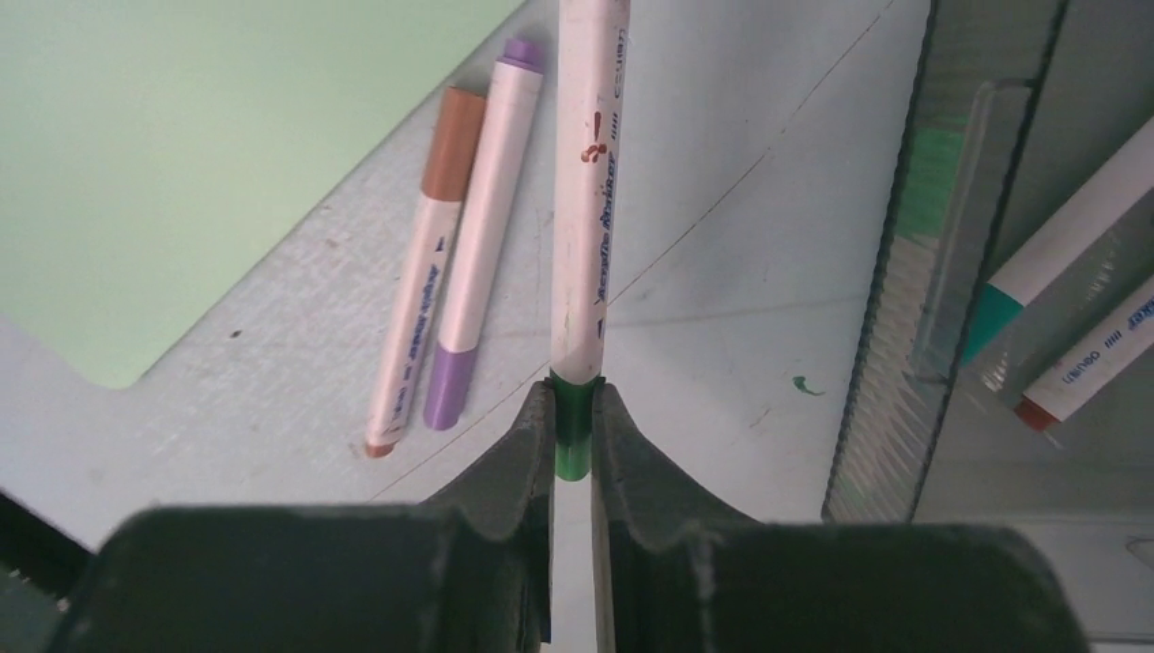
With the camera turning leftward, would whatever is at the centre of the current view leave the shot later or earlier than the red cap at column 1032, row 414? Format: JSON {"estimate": "later"}
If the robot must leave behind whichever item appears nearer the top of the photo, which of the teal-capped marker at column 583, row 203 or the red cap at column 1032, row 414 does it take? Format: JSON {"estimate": "the red cap"}
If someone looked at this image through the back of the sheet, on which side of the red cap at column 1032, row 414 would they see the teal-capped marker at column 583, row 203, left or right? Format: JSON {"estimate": "right"}
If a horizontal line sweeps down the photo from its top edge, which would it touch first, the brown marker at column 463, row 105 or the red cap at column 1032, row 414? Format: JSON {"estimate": "the brown marker"}
